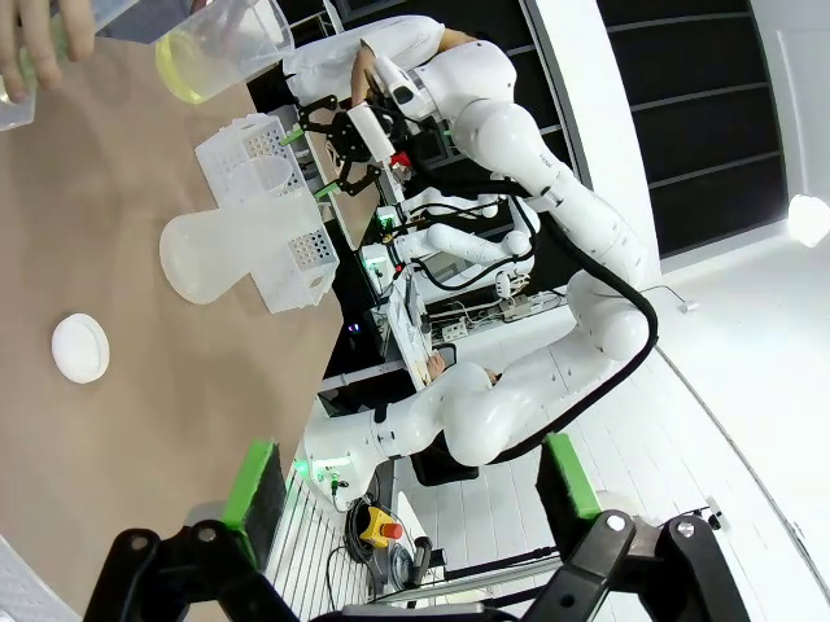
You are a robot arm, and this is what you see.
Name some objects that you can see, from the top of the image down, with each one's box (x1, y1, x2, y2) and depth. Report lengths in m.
white plastic basket: [196, 114, 338, 314], 0.576 m
translucent plastic cup: [160, 189, 320, 305], 0.454 m
white round lid: [52, 314, 109, 384], 0.300 m

